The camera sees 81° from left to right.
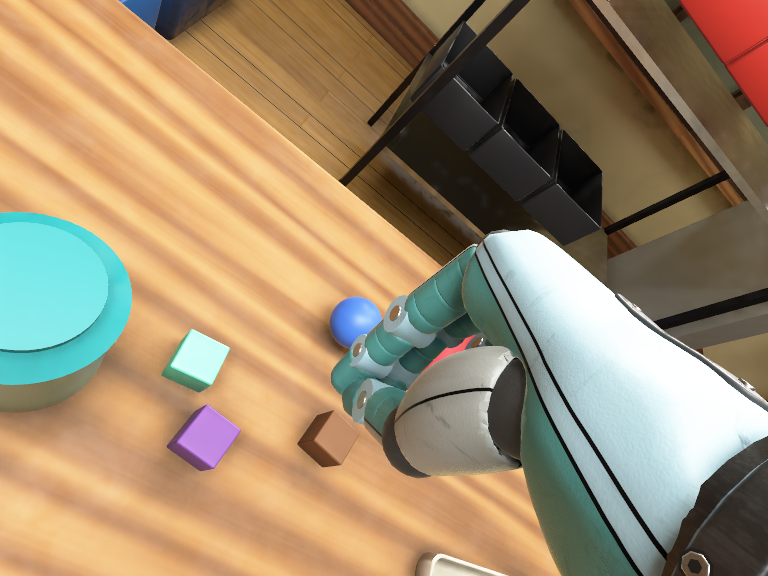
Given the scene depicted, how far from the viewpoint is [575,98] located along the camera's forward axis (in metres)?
2.103

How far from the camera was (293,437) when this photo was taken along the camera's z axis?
451 millimetres

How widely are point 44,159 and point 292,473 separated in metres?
0.371

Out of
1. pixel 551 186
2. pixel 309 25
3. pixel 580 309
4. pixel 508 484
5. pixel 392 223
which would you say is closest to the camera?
pixel 580 309

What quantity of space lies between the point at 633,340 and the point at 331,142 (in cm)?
167.9

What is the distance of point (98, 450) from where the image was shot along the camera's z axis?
355 mm

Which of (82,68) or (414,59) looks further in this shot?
(414,59)

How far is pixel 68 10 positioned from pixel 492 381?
60.5 cm

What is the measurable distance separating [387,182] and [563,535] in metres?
1.743

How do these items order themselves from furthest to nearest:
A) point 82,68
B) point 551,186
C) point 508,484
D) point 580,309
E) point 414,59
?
point 414,59 → point 551,186 → point 508,484 → point 82,68 → point 580,309

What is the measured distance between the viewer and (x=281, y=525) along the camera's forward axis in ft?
1.359

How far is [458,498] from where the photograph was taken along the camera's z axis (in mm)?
543

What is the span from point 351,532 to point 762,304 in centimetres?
134.6

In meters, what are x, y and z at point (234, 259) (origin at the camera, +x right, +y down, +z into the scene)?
(-0.161, -0.031, 0.483)

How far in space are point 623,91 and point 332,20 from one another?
1328 millimetres

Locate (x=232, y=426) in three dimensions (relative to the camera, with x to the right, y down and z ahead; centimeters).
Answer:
(-13.0, 11.8, 38.4)

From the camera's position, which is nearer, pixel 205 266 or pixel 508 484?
pixel 205 266

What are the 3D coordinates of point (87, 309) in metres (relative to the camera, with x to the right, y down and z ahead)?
(-0.173, 0.013, 0.262)

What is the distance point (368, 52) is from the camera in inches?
78.71

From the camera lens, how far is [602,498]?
6.8 centimetres

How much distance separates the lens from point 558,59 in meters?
2.002

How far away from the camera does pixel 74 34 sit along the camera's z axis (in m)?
0.468

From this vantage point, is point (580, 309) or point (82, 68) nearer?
point (580, 309)
